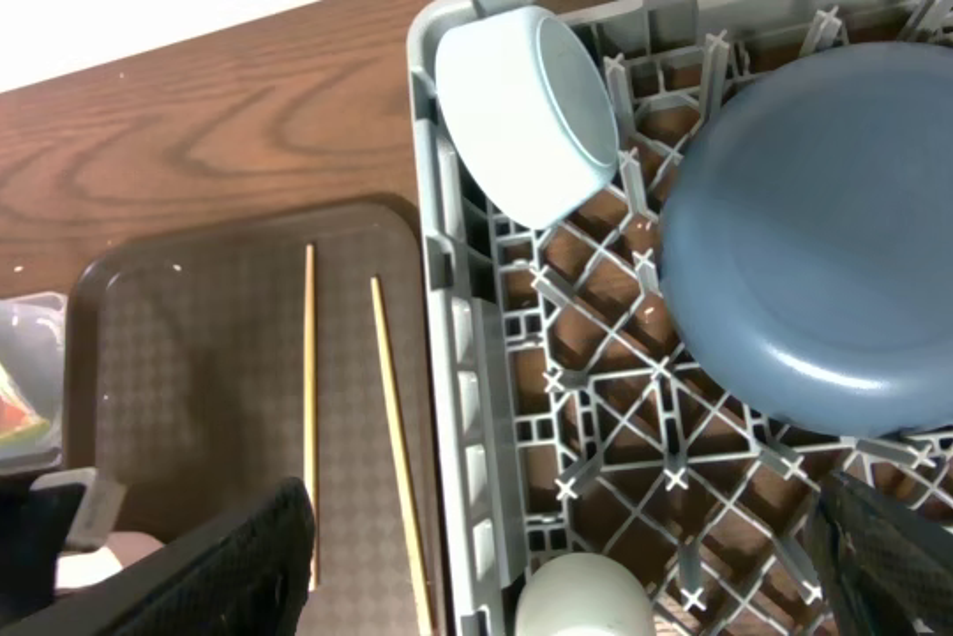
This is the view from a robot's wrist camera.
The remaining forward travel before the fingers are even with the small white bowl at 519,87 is 210 mm.
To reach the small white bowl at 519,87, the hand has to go left.
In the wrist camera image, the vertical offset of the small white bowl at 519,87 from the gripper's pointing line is 57 mm up.
